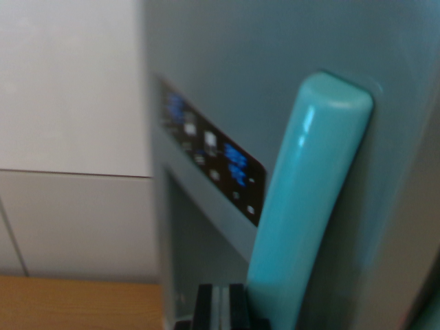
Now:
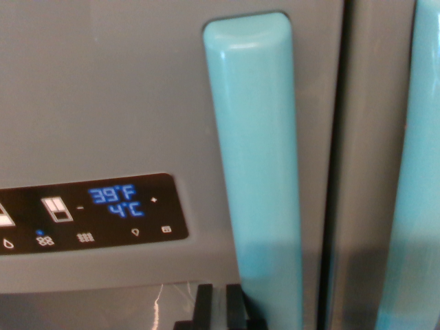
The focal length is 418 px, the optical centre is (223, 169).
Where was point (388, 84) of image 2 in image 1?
out of view
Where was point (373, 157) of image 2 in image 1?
out of view
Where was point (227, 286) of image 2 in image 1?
on the gripper
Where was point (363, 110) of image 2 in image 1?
out of view
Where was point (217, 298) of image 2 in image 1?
on the gripper
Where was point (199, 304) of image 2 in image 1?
on the gripper
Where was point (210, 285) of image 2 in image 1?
on the gripper
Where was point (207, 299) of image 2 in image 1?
on the gripper
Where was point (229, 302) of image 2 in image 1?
on the gripper
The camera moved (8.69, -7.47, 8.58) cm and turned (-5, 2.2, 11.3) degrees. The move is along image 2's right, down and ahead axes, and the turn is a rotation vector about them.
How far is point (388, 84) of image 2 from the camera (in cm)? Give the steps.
In image 1: out of view, so can't triangulate
Depth ≈ 11.6 cm
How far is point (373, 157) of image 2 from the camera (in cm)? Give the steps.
In image 1: out of view, so can't triangulate
Depth ≈ 13.0 cm
